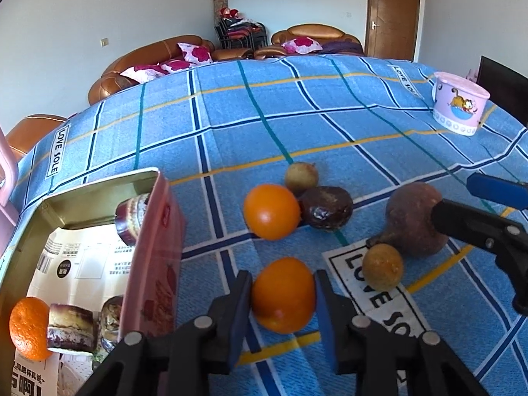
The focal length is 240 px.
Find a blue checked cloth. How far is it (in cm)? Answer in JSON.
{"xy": [224, 128], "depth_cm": 24.8}
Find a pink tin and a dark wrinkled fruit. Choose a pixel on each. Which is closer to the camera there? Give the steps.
Pink tin: at (460, 101), depth ~ 24.4 cm
Dark wrinkled fruit: at (327, 207), depth ~ 14.7 cm
Comparison: 14.7 < 24.4
Closer: dark wrinkled fruit
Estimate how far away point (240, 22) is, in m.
2.683
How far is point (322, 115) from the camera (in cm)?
27.4
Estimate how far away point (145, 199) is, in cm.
13.6
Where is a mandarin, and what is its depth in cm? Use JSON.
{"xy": [284, 289], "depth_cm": 10.3}
